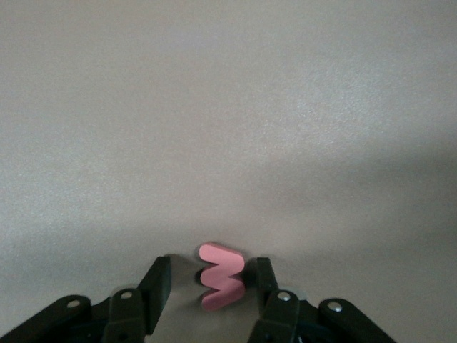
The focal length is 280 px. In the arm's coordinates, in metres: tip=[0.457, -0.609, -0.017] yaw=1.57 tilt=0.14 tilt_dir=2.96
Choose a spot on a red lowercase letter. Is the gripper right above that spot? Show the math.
Red lowercase letter: at (223, 285)
Spot straight below the gripper: (213, 279)
Gap right in the picture: about 0.006 m
Gap up in the picture: about 0.002 m
Picture right, in the arm's axes = (cos(yaw), sin(yaw)) = (cos(1.57), sin(1.57)) = (0.001, 1.000)
Picture up, in the arm's axes = (-sin(yaw), cos(yaw)) = (-1.000, 0.001)
Move = gap right * picture right + gap up * picture up = 0.006 * (0.001, 1.000) + 0.002 * (-1.000, 0.001) = (-0.002, 0.006) m
New position = tip + move = (0.457, -0.609) + (-0.002, 0.006) = (0.455, -0.603) m
Length of the move = sqrt((-0.002)^2 + 0.006^2) = 0.006 m
Lined up (within 0.02 m)? 0.006 < 0.02, so yes
